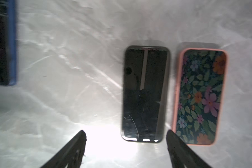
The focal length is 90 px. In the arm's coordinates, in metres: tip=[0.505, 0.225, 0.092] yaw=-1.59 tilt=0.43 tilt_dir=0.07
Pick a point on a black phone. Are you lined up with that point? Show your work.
Black phone: at (145, 93)
Where the gripper would land: (125, 111)
Gap right in the image ≈ 0.033 m
Gap up in the image ≈ 0.030 m
Image right, in the arm's axes = (cos(yaw), sin(yaw)) = (cos(-1.59), sin(-1.59)) = (-0.019, -1.000)
Image up, in the arm's axes = (-sin(yaw), cos(yaw)) = (1.000, -0.019)
Move = gap right × image right + gap up × image up = 0.033 × (-0.019, -1.000) + 0.030 × (1.000, -0.019) = (0.029, -0.034) m
New position = tip + move = (0.505, 0.225) + (0.029, -0.034) = (0.534, 0.191) m
Distance to move = √(0.029² + (-0.034)²) = 0.045 m
Lined up (within 0.02 m)? 0.045 ≥ 0.02, so no
